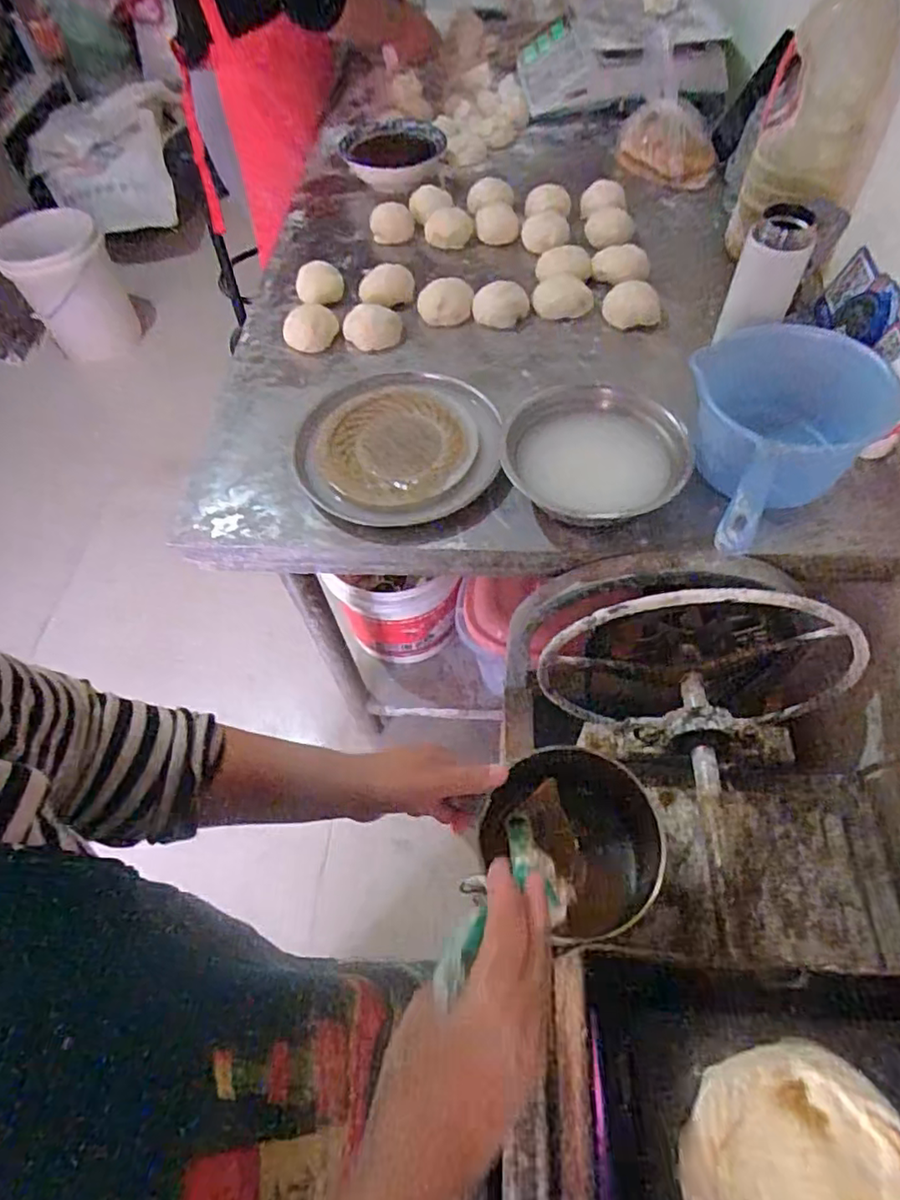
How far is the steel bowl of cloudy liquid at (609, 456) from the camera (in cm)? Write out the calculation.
Endpoints: (503, 456), (693, 456)
Actual size ~ 21.1 cm
Size in the image = 693 - 503 = 190 px
Focal length ~ 620 px
Depth = focal length * actual size / size in the image = 620 * 21.1 / 190 = 68.9 cm
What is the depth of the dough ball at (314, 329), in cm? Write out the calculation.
Endpoints: (282, 330), (340, 330)
Actual size ~ 7.8 cm
Size in the image = 340 - 282 = 58 px
Depth = focal length * actual size / size in the image = 620 * 7.8 / 58 = 83.4 cm
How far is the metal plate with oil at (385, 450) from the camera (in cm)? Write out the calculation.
Endpoints: (293, 450), (501, 450)
Actual size ~ 24.2 cm
Size in the image = 501 - 293 = 208 px
Depth = focal length * actual size / size in the image = 620 * 24.2 / 208 = 72.1 cm
